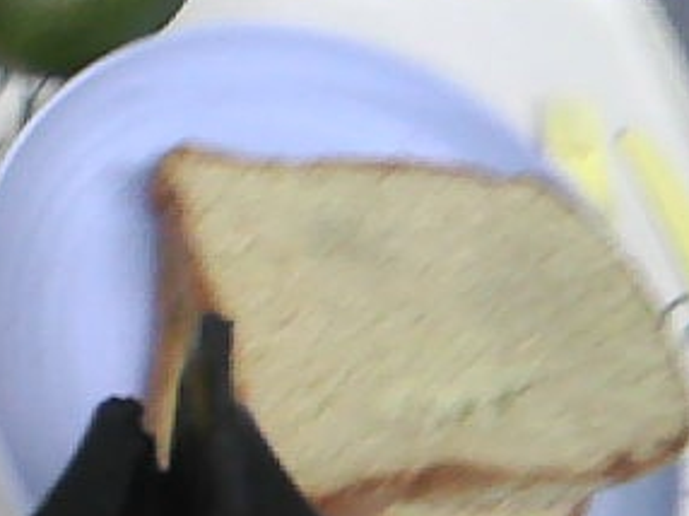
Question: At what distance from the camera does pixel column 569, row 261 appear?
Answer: ~35.8 centimetres

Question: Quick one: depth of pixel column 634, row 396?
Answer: ~33.6 centimetres

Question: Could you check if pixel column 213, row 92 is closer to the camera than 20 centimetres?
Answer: no

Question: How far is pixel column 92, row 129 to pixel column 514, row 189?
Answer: ~13.0 centimetres

